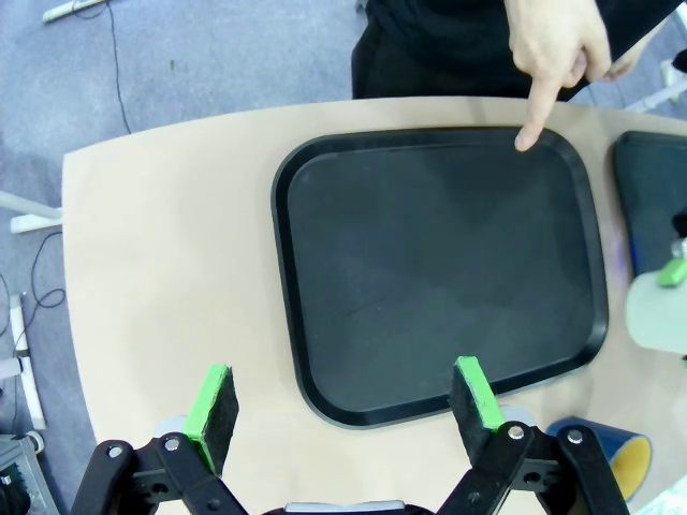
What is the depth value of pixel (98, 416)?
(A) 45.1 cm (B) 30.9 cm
(B) 30.9 cm
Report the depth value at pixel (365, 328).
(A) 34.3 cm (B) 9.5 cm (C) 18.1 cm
(A) 34.3 cm
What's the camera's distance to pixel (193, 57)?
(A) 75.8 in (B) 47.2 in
(B) 47.2 in
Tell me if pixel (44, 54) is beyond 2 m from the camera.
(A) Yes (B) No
(B) No
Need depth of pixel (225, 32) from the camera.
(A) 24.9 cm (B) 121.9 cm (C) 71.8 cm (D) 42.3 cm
(B) 121.9 cm
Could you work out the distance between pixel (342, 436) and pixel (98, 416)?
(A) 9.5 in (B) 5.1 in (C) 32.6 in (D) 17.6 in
(A) 9.5 in
